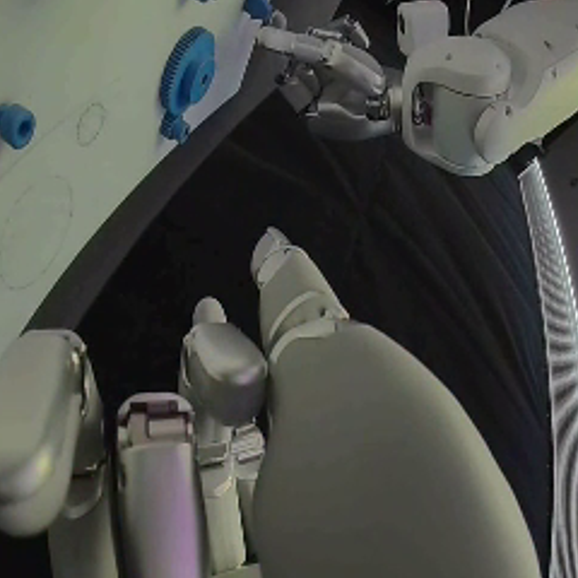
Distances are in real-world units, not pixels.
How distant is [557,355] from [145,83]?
2.193 m

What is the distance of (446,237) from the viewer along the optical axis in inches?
47.35

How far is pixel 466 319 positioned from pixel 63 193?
1215 mm

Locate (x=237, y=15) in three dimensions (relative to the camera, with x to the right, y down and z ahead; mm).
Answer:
(-49, -211, 277)

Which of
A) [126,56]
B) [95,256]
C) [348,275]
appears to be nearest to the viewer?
[126,56]

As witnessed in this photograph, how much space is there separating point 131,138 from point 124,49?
7.2cm

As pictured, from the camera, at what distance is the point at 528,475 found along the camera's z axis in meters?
1.053

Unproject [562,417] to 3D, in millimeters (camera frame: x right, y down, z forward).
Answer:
(1492, 486, 1319)

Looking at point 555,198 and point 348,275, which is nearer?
point 348,275

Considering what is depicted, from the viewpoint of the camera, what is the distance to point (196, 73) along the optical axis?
237 millimetres

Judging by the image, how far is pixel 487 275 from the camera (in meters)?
1.362

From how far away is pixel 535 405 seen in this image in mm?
1295

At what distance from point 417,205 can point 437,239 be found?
0.124 meters

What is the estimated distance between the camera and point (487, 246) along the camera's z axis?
1487 mm

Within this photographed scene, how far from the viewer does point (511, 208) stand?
2.097m

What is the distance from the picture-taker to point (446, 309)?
1.026 meters

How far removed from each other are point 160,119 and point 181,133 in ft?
0.070

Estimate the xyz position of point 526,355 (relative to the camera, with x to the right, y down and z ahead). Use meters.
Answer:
(1.219, 0.221, 1.387)

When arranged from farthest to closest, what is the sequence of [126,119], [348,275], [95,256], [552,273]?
[552,273] > [348,275] > [95,256] > [126,119]

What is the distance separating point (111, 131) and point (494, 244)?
185.1 centimetres

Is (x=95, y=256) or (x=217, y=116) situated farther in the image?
(x=217, y=116)

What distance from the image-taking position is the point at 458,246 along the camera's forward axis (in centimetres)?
124.4
